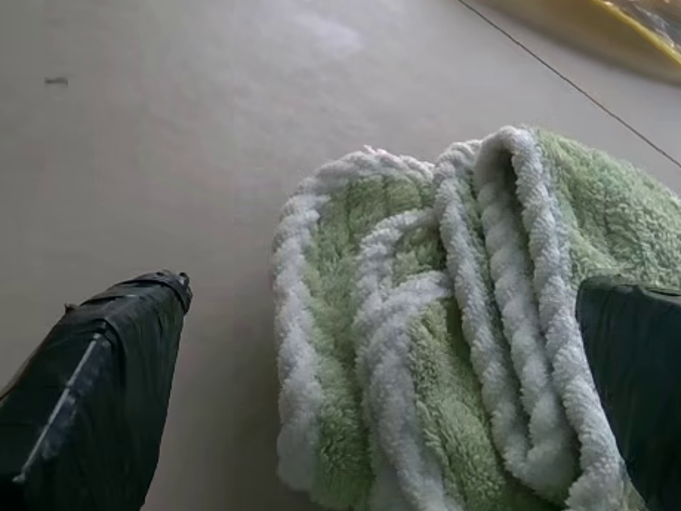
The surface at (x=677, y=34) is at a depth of 363mm.
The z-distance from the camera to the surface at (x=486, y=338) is 126mm.
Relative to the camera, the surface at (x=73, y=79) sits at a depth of 204mm.
